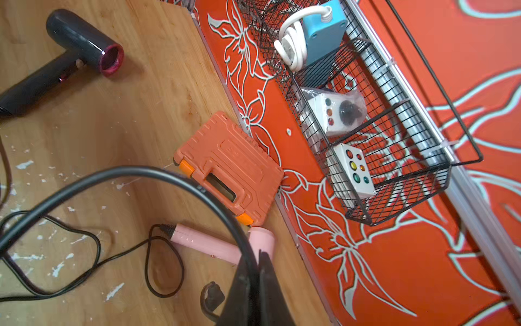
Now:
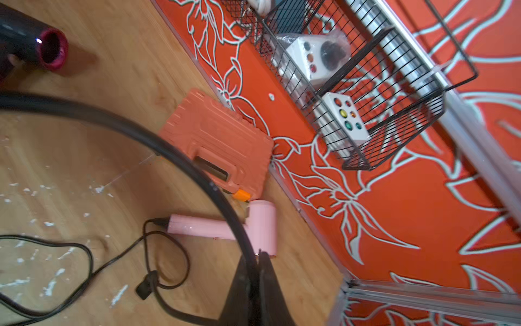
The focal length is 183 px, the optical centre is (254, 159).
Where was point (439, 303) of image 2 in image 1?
out of view
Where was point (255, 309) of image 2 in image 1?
on the gripper
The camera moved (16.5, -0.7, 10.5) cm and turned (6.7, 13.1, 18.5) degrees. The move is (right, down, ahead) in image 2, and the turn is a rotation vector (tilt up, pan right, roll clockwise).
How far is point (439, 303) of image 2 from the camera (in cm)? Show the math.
Match in image 1: out of view, so can't triangulate
Depth by eye ≈ 41.1 cm
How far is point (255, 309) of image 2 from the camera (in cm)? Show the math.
Match in image 1: it moves with the camera, so can't triangulate
Depth by eye ≈ 7.1 cm
